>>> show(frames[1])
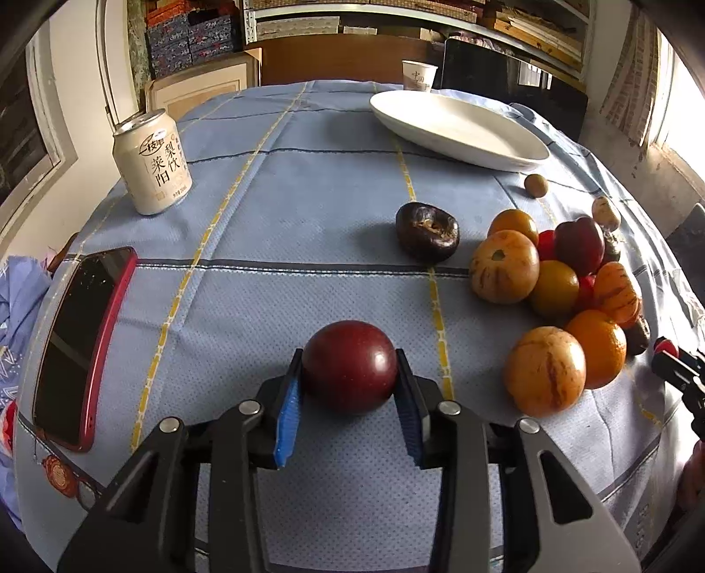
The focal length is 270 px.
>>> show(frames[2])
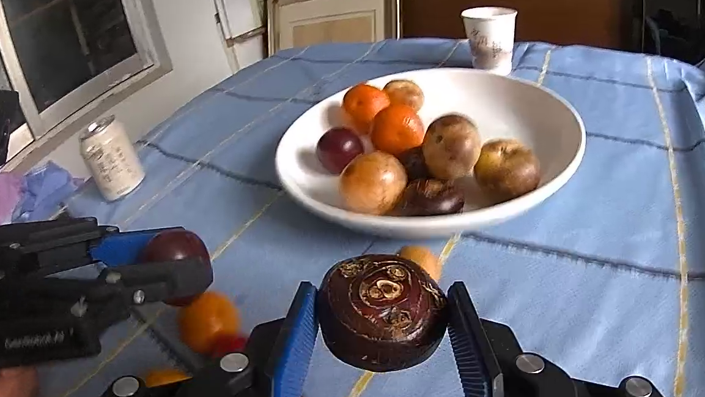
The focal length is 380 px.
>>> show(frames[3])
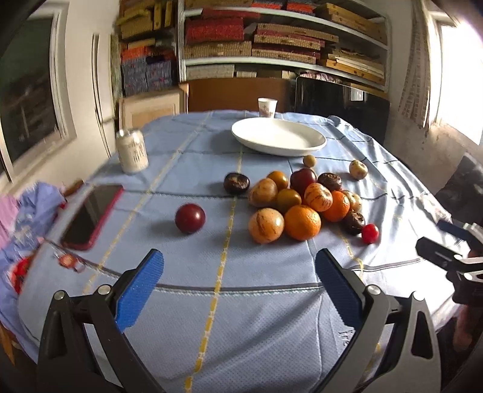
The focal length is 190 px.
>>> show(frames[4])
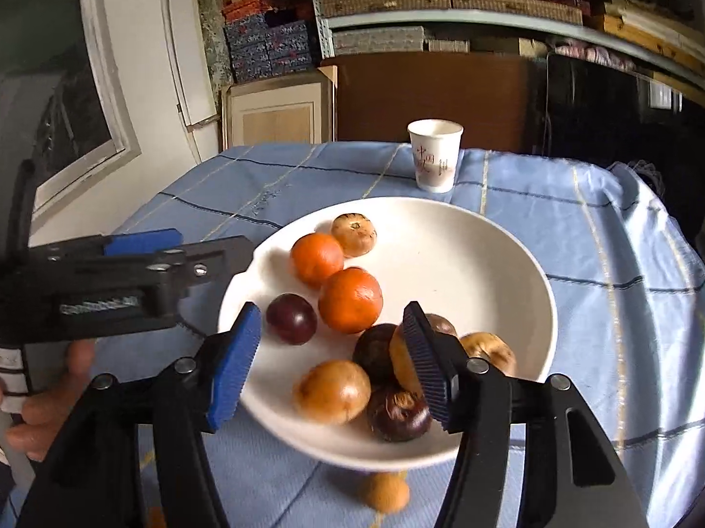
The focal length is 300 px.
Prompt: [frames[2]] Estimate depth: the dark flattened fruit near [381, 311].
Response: 10.7 centimeters

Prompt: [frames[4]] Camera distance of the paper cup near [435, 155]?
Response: 35.2 centimeters

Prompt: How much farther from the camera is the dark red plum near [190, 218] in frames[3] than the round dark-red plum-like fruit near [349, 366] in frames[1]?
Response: 12.9 centimeters

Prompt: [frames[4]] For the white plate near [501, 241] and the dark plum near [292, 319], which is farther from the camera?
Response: the white plate

